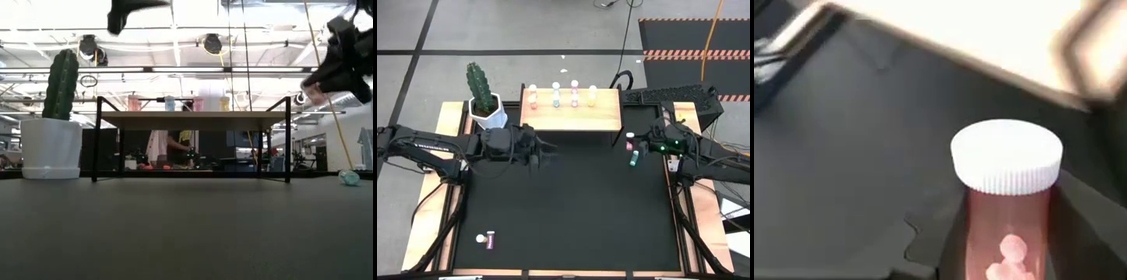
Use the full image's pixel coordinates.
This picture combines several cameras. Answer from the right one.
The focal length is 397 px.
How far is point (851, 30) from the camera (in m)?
0.660
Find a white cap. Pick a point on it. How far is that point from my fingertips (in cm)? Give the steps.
Where the fingertips would meet: pixel (1002, 182), depth: about 10.9 cm
White cap: pixel (1007, 157), depth: about 9.1 cm
Forward = object depth - fingertip depth = 9.1 - 10.9 = -1.8 cm
Right of the fingertips: about -0.1 cm
Down from the fingertips: about -0.9 cm
Total distance = sqrt(forward^2 + right^2 + down^2) = sqrt((-1.8)^2 + (-0.1)^2 + (-0.9)^2) = 2.0 cm
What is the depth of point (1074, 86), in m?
0.157
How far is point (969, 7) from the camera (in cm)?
22.8
